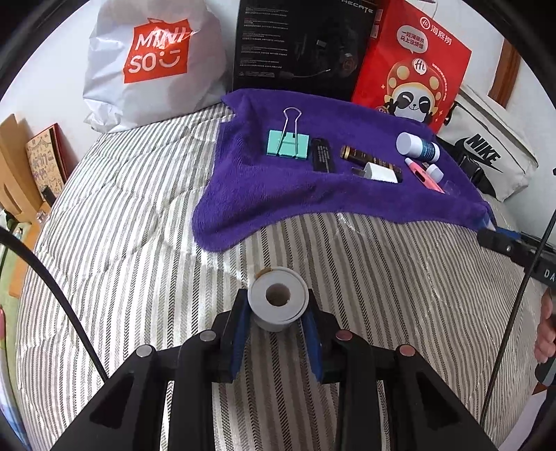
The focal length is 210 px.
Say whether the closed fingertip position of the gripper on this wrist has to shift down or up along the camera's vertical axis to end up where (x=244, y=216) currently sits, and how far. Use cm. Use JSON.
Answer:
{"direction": "up", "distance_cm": 5.2}

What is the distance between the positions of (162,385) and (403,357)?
0.302 feet

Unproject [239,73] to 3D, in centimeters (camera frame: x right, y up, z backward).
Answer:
(-5.4, 25.8, -25.0)

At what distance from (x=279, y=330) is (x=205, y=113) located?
30.7 cm

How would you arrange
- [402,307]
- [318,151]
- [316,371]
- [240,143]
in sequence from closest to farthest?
[316,371], [402,307], [240,143], [318,151]

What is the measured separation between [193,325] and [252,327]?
3.6cm

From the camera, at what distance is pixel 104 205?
156 millimetres

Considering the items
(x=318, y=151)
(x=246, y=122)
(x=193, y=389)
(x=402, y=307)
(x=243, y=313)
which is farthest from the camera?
(x=318, y=151)

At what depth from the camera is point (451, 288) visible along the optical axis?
0.479ft

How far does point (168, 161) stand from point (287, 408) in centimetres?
23.9

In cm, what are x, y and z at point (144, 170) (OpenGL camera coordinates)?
(-13.8, 7.5, -18.6)

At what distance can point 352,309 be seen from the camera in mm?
130

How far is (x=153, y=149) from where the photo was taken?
8.21 inches

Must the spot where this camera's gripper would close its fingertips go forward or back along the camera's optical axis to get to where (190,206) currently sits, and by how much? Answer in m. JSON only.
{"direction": "forward", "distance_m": 0.034}

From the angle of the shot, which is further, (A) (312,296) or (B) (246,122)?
(B) (246,122)

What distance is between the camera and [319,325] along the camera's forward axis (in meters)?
0.09

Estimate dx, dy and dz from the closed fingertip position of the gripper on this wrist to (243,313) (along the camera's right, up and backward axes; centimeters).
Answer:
(-1.4, 0.1, 3.5)

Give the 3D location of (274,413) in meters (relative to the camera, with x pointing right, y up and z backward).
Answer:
(0.000, -0.095, -0.089)

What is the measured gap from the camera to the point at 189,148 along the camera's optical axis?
0.21 m

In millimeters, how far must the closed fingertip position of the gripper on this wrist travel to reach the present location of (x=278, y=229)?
53

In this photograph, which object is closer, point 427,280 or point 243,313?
point 243,313

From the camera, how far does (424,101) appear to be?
0.868 feet

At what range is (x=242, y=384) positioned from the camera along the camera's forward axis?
98 millimetres

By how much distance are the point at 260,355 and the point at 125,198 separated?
0.18 m

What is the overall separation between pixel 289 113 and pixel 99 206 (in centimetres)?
26.3

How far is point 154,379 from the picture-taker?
0.06 m
